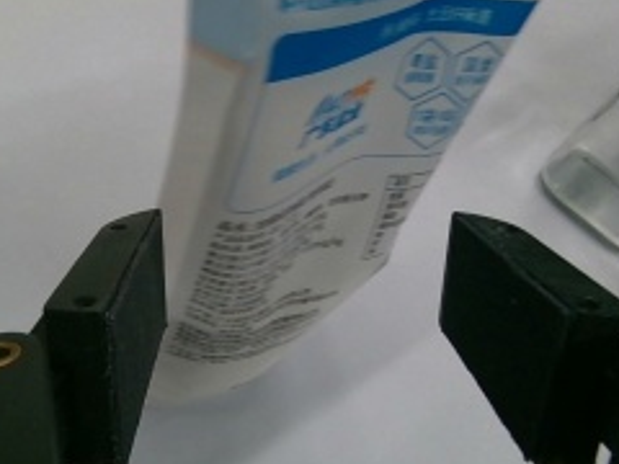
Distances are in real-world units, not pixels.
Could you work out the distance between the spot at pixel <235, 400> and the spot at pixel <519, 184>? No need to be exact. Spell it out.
twenty-two centimetres
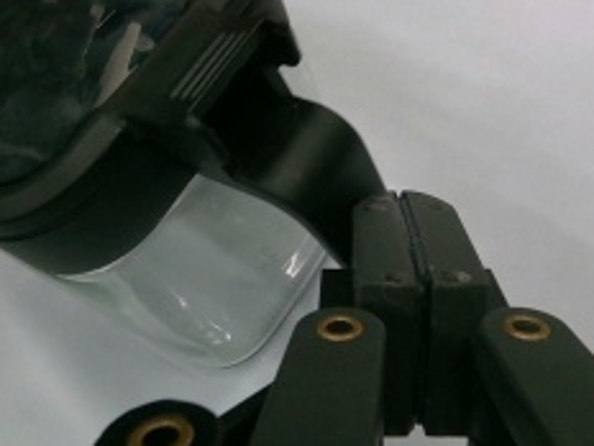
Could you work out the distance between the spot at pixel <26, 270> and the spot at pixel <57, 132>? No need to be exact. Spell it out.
twelve centimetres
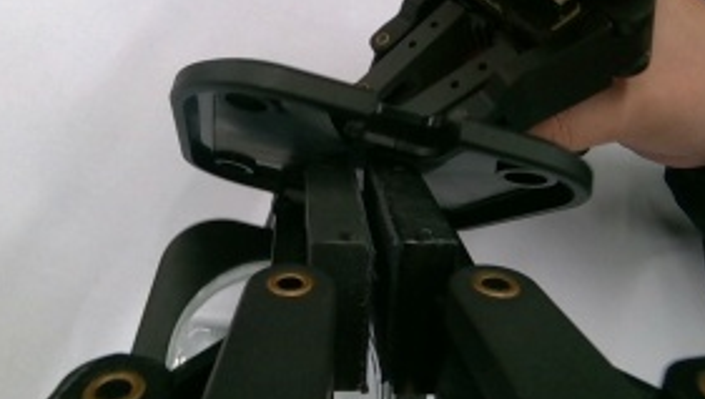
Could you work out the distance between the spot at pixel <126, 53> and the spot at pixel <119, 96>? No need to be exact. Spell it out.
three centimetres
